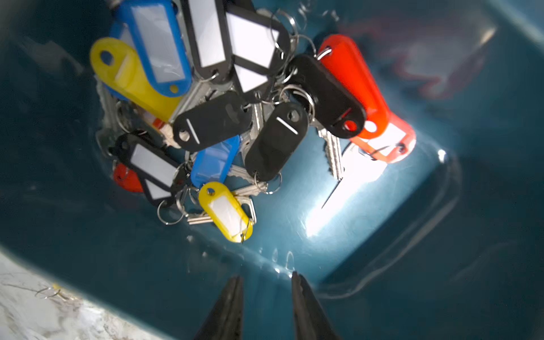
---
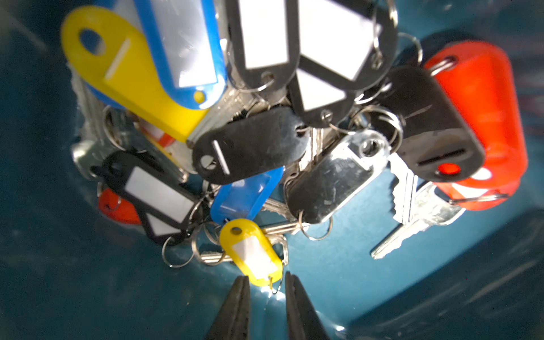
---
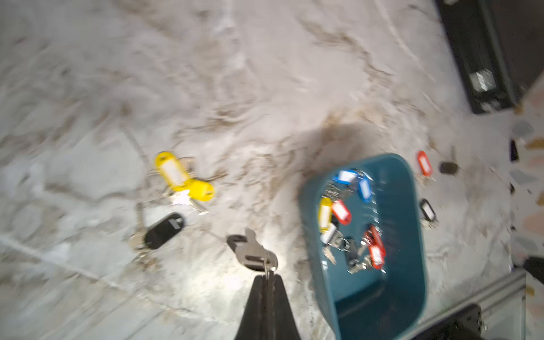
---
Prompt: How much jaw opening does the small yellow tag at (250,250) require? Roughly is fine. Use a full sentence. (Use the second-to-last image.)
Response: For the small yellow tag at (250,250), the width is 2 cm.

